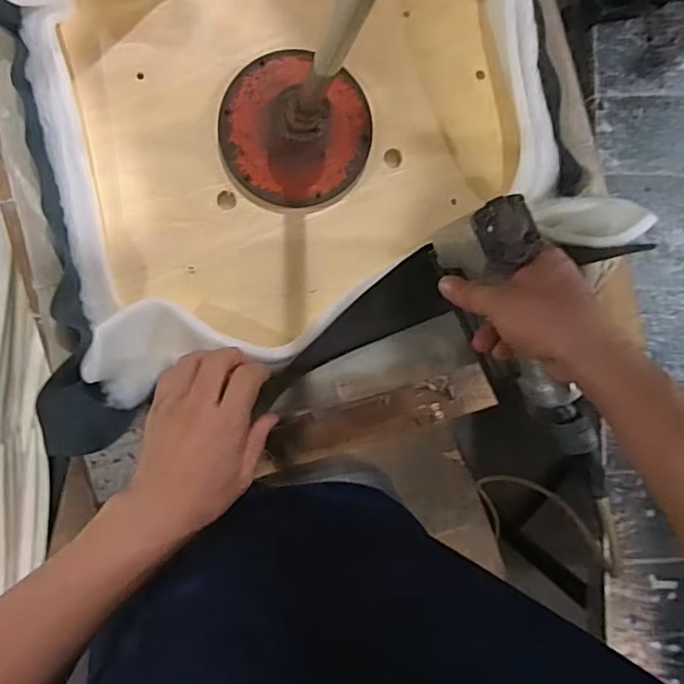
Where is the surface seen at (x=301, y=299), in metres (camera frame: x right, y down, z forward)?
(-0.043, -0.043, 0.551)

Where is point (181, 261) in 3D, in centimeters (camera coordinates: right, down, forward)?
(-15.8, -7.9, 52.5)

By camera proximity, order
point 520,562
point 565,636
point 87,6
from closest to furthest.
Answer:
point 565,636, point 87,6, point 520,562

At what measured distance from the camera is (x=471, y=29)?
1.891 feet

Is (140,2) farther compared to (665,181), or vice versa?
(665,181)

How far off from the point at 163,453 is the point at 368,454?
1061mm

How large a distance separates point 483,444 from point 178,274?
51.00 inches

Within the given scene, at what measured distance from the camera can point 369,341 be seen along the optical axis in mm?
552

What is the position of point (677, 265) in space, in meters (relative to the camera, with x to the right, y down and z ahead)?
(0.541, -0.132, 1.019)

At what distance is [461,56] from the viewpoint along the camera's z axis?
57.7 centimetres

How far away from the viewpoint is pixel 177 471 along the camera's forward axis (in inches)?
16.03

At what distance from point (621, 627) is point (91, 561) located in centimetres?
97.8

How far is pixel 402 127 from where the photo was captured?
563 millimetres

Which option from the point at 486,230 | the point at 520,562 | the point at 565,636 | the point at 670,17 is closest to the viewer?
the point at 565,636

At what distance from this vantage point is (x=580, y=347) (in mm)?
424

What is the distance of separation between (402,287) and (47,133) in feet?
1.186

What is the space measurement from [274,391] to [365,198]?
21.1cm

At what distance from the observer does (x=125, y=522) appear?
39.1 cm

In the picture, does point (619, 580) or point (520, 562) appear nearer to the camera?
point (619, 580)

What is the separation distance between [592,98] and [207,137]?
73.3 cm

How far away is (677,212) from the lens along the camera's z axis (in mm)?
1012

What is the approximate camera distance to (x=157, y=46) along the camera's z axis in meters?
0.508
